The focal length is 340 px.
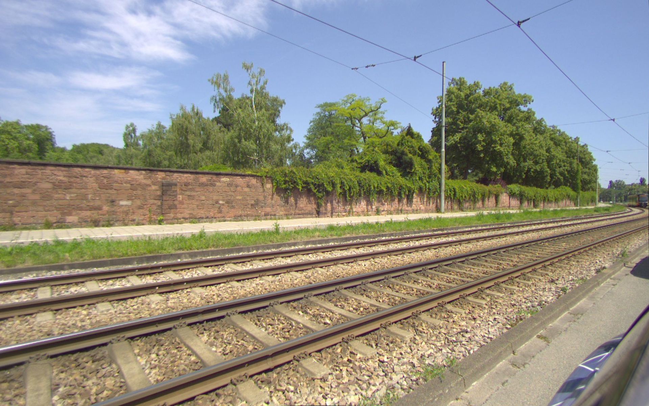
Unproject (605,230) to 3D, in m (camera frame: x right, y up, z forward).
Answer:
(14.31, -1.53, 16.83)

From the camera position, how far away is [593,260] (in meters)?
8.44

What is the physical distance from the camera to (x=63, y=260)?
649 cm

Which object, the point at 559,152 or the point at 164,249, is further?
the point at 559,152

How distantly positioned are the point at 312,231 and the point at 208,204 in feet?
17.9

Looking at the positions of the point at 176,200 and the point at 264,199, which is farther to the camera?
the point at 264,199

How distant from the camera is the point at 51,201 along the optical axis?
35.7 feet

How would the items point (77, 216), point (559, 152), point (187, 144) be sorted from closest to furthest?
1. point (77, 216)
2. point (187, 144)
3. point (559, 152)

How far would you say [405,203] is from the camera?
23851 millimetres

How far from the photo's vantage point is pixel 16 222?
405 inches

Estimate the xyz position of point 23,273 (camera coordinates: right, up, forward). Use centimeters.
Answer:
(-524, -127, 592)

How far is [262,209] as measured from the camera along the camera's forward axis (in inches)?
624

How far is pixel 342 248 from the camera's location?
1001 centimetres

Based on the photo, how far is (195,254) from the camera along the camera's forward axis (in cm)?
792

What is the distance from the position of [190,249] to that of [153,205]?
5885 millimetres

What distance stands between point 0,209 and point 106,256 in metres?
6.12

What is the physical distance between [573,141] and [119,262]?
287 feet

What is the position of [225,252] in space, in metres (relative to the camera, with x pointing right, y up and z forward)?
(-2.36, -1.28, 8.40)

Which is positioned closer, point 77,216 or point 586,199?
point 77,216

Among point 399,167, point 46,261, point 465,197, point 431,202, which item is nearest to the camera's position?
point 46,261

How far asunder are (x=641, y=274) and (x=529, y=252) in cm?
306

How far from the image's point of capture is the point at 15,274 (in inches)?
231

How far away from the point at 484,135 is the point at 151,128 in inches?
2047
